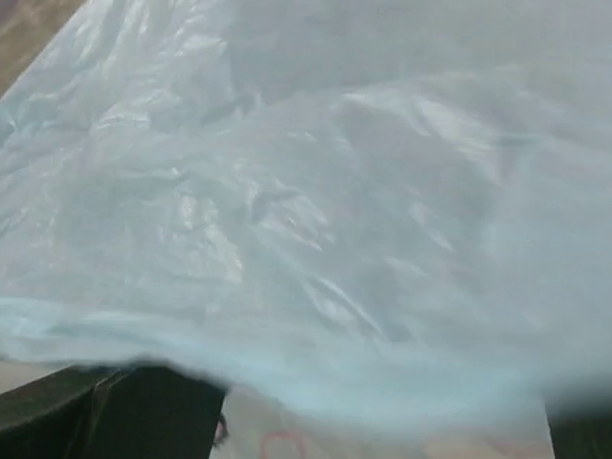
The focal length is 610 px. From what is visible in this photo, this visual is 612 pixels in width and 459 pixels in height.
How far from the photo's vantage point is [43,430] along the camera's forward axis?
79 mm

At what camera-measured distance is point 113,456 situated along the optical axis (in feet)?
0.308

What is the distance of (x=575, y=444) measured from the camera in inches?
4.16

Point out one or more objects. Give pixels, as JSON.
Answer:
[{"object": "plastic bag", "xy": [471, 212]}]

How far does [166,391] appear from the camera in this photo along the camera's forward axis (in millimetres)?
113

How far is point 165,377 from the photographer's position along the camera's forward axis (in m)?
0.112

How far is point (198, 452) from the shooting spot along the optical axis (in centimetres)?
12.8

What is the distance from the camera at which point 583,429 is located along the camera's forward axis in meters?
0.101

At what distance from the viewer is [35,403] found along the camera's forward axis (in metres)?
0.089
